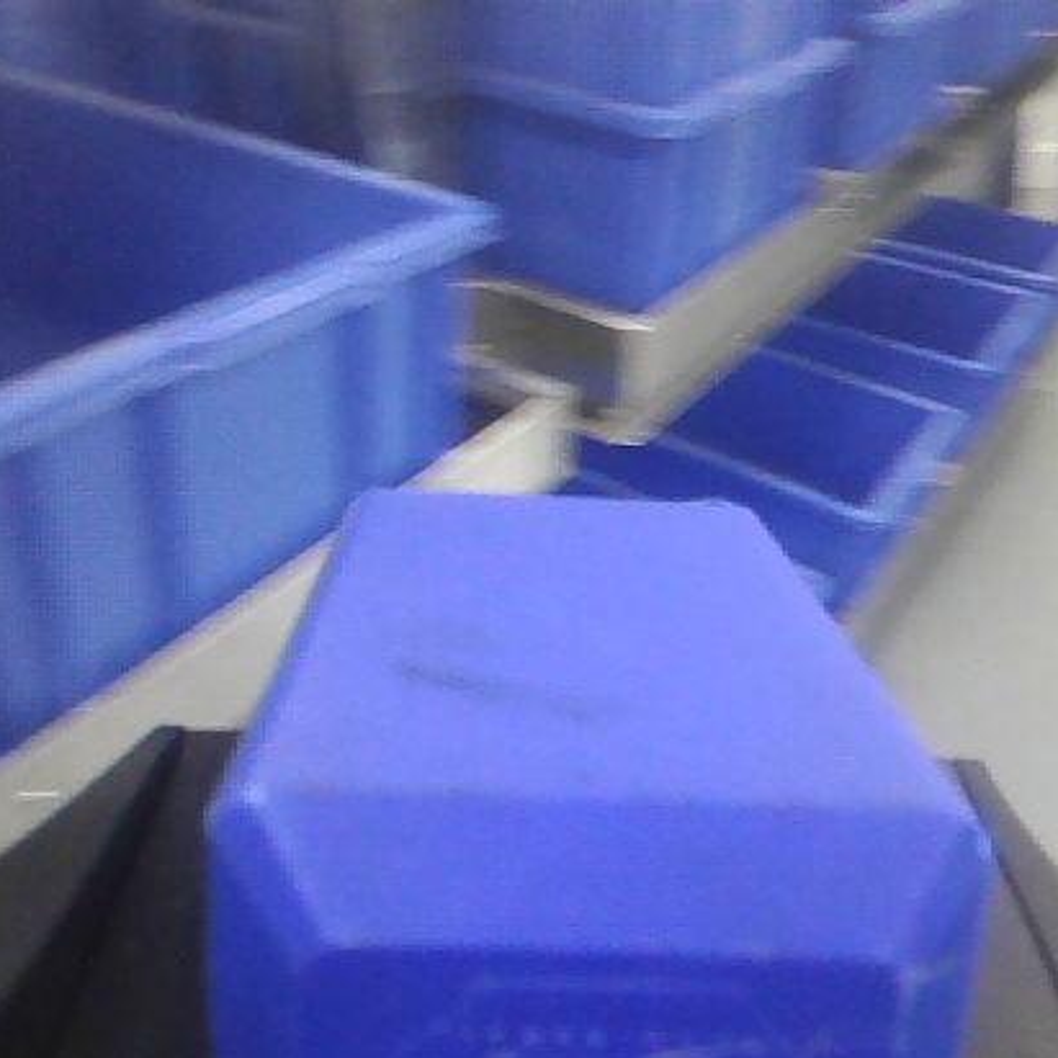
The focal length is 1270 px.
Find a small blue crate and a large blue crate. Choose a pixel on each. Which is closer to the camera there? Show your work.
Small blue crate: pixel (832, 456), depth ≈ 179.3 cm
Large blue crate: pixel (598, 876), depth ≈ 7.4 cm
Depths: 7.4 < 179.3
Closer to the camera: large blue crate
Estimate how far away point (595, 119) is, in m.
0.889
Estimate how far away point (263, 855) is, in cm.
7.4
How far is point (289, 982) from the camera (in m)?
0.069
